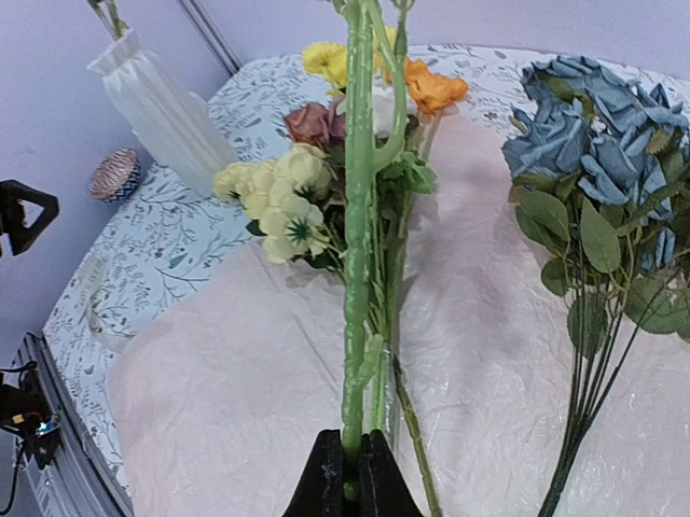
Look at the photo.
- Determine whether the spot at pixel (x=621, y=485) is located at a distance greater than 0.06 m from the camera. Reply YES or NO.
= YES
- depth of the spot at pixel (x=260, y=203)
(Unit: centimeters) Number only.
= 33
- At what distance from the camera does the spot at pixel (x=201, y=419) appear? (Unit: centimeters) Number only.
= 29
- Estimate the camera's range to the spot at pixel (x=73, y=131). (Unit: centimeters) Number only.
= 53
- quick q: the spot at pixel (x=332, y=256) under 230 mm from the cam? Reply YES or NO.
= NO
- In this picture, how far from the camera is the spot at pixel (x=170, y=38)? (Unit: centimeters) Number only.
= 62
